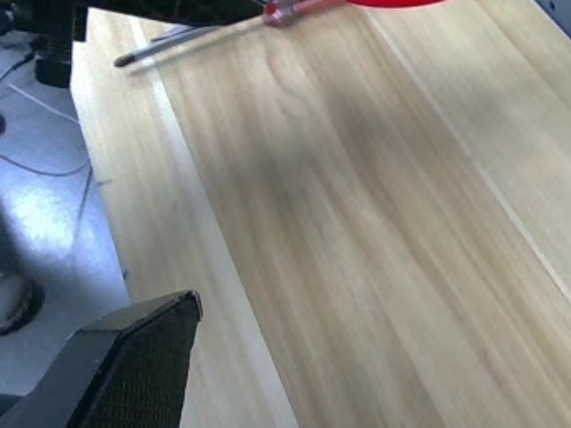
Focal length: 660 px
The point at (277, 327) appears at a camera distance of 30.6 cm.
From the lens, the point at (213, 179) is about 36.2 cm away.
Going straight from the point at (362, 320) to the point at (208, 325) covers 7.2 cm.
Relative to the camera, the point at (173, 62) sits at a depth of 42.1 cm.
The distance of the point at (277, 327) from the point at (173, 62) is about 19.7 cm.
